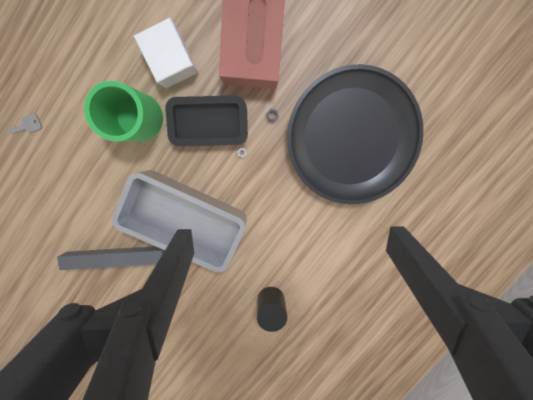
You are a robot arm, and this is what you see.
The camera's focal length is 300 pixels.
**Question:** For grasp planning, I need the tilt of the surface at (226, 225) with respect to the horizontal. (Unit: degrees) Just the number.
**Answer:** 0

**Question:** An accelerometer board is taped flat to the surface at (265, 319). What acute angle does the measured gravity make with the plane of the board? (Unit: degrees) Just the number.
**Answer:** 90

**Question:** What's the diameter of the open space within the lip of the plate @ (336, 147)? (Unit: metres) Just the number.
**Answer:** 0.144

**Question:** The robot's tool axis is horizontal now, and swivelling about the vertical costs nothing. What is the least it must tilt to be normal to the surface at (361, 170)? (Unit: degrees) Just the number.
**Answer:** 90

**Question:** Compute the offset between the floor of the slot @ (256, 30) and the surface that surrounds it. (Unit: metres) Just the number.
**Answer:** 0.004

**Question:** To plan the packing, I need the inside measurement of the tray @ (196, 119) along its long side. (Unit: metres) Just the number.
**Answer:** 0.072

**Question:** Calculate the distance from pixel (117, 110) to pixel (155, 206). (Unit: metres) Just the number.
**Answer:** 0.115

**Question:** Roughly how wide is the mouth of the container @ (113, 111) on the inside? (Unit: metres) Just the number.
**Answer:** 0.046

